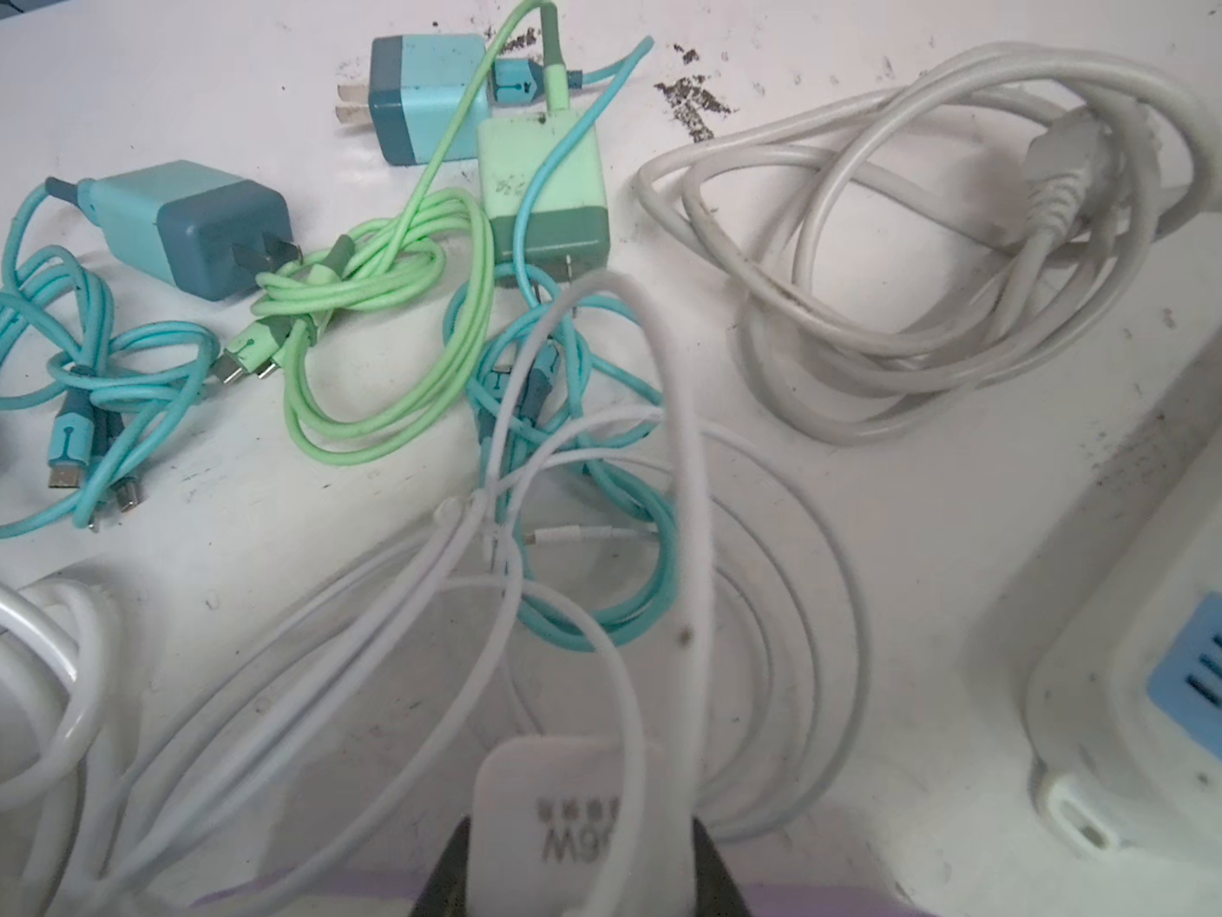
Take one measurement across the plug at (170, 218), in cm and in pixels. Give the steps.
Actual size ≈ 4.1 cm
Edge pixels: (153, 275), (189, 162)
Size in the image = √((189 - 153)² + (275 - 162)²) = 119 px
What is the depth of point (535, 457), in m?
0.158
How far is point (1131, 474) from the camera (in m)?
0.181
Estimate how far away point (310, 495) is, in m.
0.184
